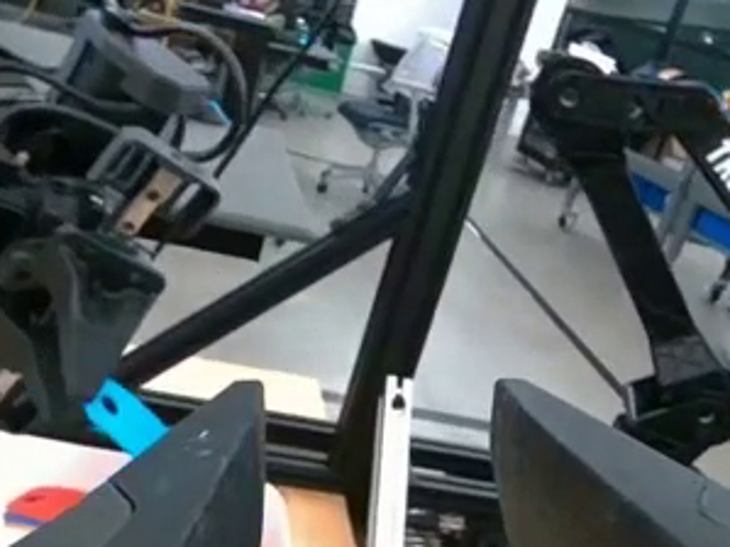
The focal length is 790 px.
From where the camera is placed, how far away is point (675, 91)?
0.601 m

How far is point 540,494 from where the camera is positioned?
0.287 ft

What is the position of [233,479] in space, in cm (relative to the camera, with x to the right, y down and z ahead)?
(-1.4, 2.1, 8.0)

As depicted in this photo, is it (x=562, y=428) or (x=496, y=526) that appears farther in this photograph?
(x=496, y=526)

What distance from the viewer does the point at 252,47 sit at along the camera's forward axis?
10.964ft

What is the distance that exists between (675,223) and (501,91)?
4.272m

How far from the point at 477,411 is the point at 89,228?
2.423 m

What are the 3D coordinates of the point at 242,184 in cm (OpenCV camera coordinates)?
(-17.1, -12.3, 108.7)

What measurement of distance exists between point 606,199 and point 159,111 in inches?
14.13

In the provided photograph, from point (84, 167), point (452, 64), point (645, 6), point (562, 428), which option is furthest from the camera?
point (645, 6)

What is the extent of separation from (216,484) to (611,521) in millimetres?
36

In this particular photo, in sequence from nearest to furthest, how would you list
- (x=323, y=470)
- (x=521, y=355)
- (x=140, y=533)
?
(x=140, y=533), (x=323, y=470), (x=521, y=355)

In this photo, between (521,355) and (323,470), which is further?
(521,355)

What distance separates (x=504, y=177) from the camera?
19.973ft

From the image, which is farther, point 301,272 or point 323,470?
point 323,470

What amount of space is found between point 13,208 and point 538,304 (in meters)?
3.570

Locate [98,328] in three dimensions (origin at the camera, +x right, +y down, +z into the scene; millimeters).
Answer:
(-125, 26, 361)

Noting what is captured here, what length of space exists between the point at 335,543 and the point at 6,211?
0.316 m

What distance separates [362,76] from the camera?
5.157 meters

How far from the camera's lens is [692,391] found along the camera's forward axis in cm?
63.6

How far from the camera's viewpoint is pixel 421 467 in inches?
24.79

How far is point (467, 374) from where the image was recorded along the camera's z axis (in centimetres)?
295.3

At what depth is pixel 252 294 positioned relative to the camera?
1.733ft
